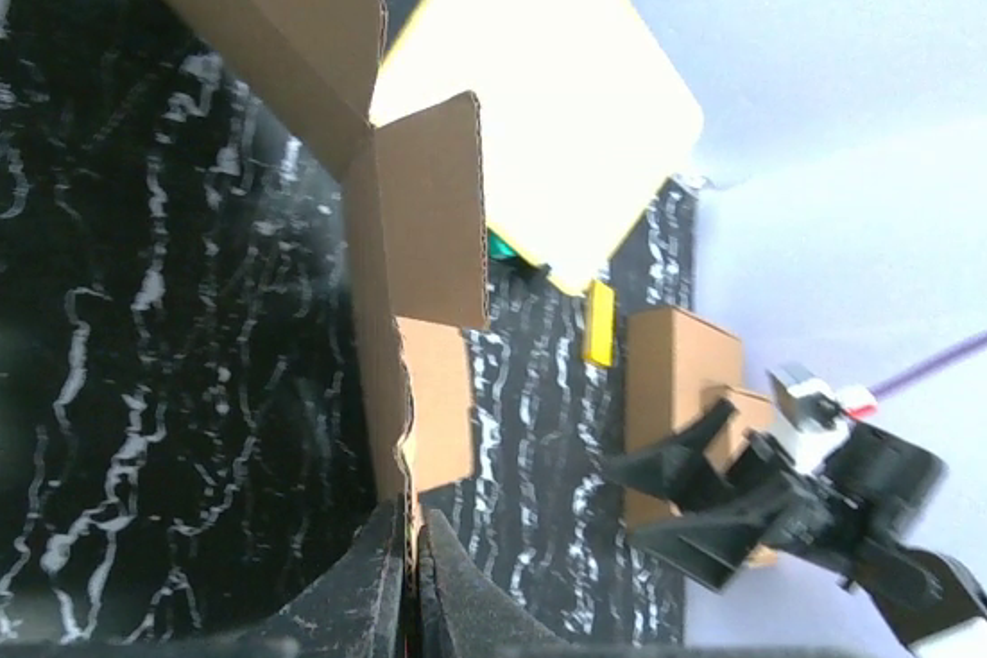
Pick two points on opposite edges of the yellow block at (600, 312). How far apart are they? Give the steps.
True size ≈ 9.0 cm
Edge pixels: (598, 364), (602, 282)
Apparent size = sqrt((602 - 598)^2 + (364 - 282)^2) = 82 px
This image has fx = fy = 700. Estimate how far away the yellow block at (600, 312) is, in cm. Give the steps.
Distance = focal length * true size / apparent size = 700 * 9.0 / 82 = 76.8 cm
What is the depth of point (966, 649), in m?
0.473
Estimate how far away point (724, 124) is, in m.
0.860
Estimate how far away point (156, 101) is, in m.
0.436
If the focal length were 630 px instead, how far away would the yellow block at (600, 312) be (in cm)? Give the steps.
Distance = focal length * true size / apparent size = 630 * 9.0 / 82 = 69.1 cm
